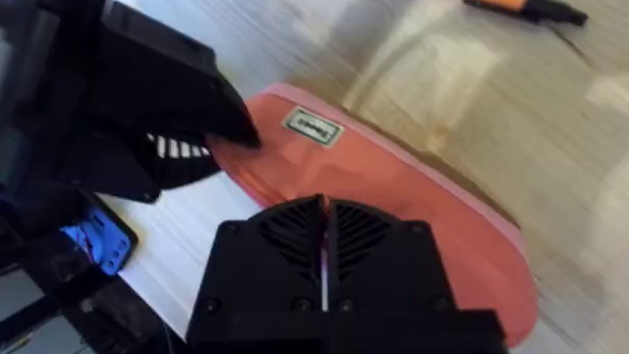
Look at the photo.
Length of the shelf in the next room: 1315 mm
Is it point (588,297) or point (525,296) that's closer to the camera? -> point (525,296)
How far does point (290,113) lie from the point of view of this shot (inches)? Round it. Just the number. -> 10
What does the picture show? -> Black robot grippers are at a coral-coloured fabric pouch with a small label, lying on a light wooden surface.
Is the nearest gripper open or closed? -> Nearly closed
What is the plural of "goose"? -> The plural of "goose" is "geese".
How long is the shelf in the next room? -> The shelf in the next room is 1315 mm long.
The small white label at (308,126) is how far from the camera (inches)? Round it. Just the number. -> 10
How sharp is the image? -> Somewhat blurry
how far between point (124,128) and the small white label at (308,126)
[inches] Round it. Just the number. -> 4
